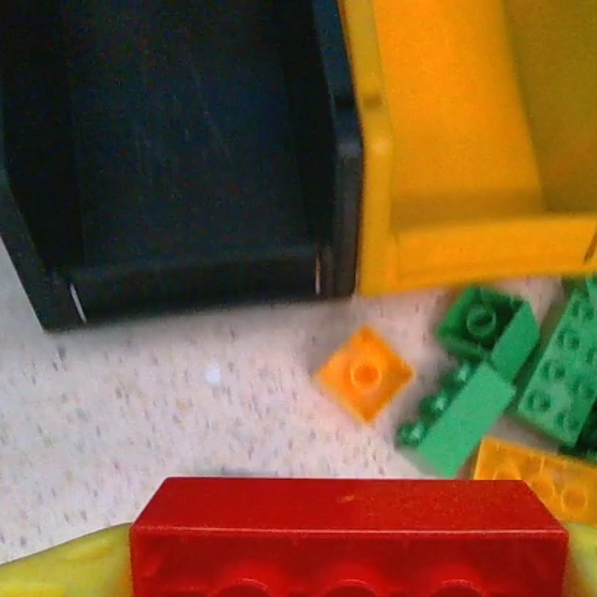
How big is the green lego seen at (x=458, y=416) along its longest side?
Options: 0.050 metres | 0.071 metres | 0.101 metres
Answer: 0.050 metres
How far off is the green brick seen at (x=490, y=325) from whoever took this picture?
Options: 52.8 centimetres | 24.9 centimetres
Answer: 24.9 centimetres
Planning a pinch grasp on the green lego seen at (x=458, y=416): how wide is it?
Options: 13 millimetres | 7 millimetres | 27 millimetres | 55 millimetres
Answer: 27 millimetres
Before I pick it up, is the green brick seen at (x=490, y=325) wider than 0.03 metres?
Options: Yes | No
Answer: Yes
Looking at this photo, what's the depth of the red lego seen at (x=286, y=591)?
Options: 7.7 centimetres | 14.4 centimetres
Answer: 7.7 centimetres
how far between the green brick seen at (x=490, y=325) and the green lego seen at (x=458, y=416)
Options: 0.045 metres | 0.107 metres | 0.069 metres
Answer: 0.045 metres
